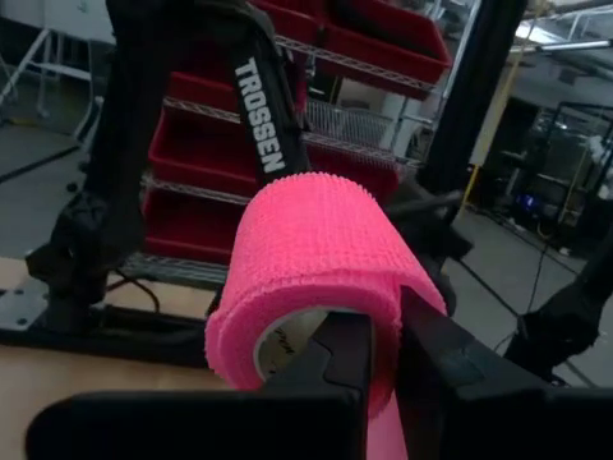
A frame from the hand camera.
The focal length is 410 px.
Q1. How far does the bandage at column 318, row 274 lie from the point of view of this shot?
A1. Approximately 8 cm.

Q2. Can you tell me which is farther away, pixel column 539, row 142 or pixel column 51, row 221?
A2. Pixel column 539, row 142.

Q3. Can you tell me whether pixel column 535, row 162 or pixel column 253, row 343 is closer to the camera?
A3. Pixel column 253, row 343.

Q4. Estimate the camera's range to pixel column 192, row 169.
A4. Approximately 168 cm.

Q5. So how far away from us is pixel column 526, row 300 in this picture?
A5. Approximately 301 cm.

